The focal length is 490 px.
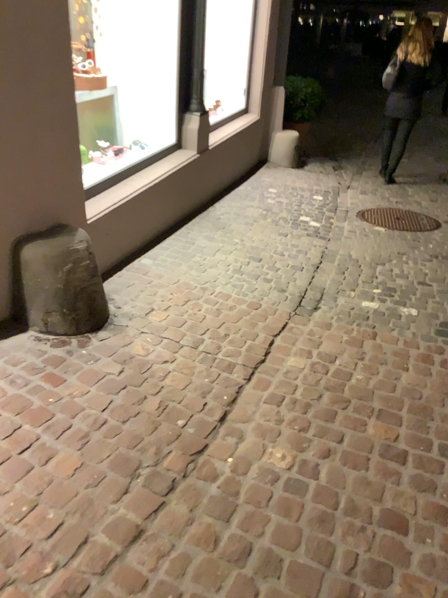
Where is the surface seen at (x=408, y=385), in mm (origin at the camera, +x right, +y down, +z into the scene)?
(825, 414, 2193)

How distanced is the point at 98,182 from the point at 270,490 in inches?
84.3

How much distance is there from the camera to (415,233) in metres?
4.20

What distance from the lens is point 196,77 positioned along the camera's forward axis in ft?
13.0

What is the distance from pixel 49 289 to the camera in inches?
88.0

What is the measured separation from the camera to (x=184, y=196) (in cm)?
405

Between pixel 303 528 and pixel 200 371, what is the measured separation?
869mm

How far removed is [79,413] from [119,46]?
314cm

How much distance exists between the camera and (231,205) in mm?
4520

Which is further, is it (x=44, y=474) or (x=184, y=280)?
(x=184, y=280)

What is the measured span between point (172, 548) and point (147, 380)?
0.79 meters

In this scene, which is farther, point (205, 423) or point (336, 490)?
point (205, 423)

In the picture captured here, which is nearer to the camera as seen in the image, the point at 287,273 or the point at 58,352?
the point at 58,352

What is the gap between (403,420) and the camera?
77.7 inches

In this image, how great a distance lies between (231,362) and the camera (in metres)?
2.29

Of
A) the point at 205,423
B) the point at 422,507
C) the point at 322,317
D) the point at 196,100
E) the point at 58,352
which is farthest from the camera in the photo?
the point at 196,100

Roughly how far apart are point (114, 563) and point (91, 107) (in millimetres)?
3529

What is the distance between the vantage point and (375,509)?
1560mm

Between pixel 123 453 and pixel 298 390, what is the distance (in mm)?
806

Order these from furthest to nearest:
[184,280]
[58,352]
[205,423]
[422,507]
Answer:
[184,280]
[58,352]
[205,423]
[422,507]

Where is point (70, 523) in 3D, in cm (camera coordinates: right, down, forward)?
(-45, 68, 145)

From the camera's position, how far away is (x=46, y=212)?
2328 millimetres

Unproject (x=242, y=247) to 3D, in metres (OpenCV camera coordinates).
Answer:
(0.14, -0.33, 3.61)
